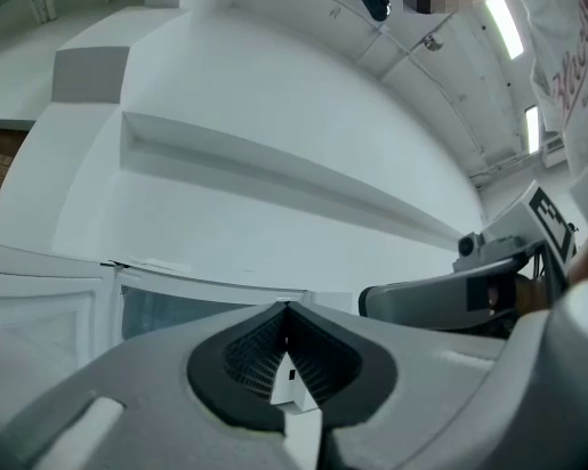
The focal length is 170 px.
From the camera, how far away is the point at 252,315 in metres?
0.091

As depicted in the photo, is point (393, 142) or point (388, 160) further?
point (393, 142)

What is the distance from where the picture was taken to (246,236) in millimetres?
641

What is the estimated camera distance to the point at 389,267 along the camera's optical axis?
3.186 feet

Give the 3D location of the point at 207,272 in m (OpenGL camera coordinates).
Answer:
(-0.300, -0.133, -0.558)

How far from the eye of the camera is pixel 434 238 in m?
1.346

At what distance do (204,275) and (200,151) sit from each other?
1.623 ft

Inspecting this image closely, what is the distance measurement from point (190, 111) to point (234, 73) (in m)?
0.342

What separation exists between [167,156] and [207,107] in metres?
0.253

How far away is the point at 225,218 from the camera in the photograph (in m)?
0.619

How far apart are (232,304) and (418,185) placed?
1.356 m

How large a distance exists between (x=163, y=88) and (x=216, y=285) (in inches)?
30.05

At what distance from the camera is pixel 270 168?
0.715 metres

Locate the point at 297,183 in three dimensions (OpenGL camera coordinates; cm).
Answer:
(1.7, 24.6, -79.1)

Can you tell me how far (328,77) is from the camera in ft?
2.946

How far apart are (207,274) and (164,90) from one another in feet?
2.376

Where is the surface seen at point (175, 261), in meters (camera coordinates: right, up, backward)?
(-0.401, -0.098, -0.515)

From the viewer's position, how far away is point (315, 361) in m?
0.080

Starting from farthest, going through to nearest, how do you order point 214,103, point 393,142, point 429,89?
point 429,89, point 393,142, point 214,103

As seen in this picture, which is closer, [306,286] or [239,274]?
[239,274]

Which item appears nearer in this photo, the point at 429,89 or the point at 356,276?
the point at 356,276

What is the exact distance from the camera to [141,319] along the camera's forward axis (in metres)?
0.336

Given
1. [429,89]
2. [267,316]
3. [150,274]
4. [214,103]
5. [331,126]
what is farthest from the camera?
[429,89]
